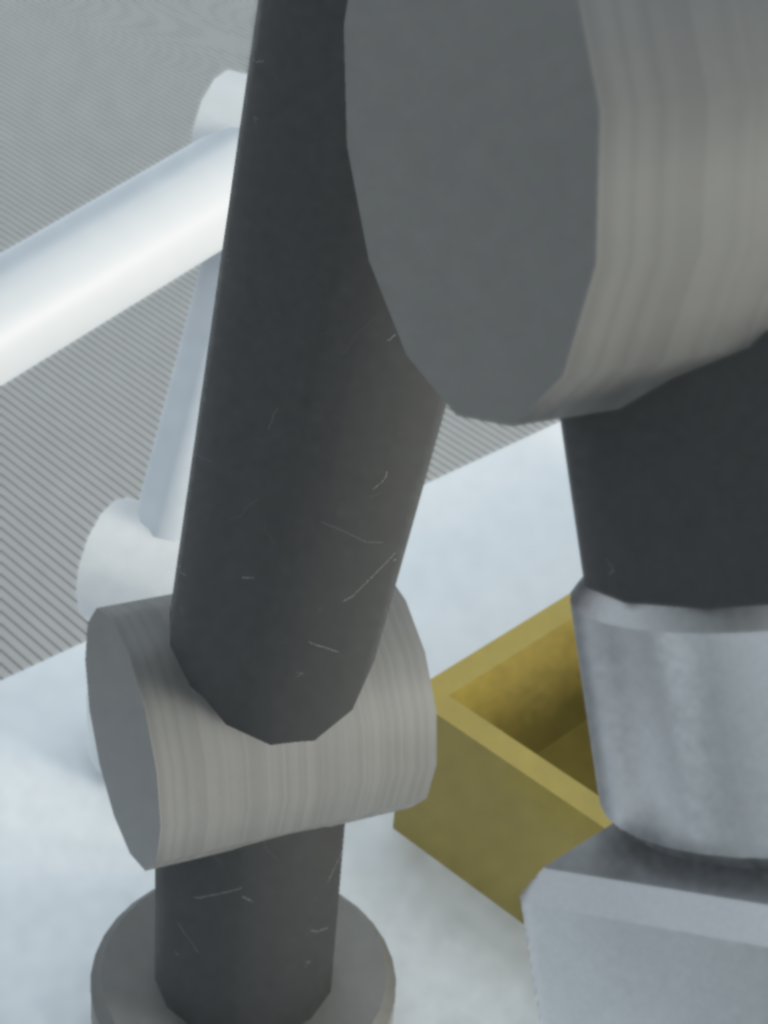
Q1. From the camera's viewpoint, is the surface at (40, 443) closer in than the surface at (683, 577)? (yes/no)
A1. no

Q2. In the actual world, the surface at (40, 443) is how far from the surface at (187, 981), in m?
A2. 1.709 m

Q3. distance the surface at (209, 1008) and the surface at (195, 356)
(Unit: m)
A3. 0.259 m

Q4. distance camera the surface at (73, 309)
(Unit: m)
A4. 0.715 m

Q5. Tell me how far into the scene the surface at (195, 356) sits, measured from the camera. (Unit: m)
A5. 0.777 m

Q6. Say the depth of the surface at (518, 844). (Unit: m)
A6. 0.765 m

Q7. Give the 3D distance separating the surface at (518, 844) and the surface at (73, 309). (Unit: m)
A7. 0.273 m

